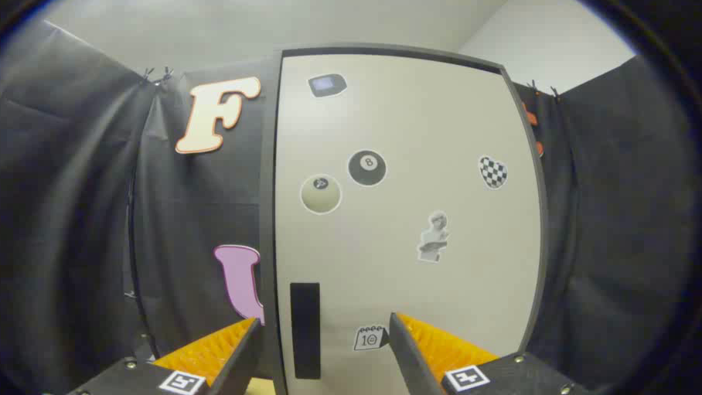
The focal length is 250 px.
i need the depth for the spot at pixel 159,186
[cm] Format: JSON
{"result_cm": 60.6}
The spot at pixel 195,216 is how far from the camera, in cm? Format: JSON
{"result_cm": 61.9}
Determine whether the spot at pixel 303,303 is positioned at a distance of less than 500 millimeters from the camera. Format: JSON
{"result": true}
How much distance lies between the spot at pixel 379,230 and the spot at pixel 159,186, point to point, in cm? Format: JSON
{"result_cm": 69.4}
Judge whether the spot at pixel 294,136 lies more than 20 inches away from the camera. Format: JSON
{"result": false}
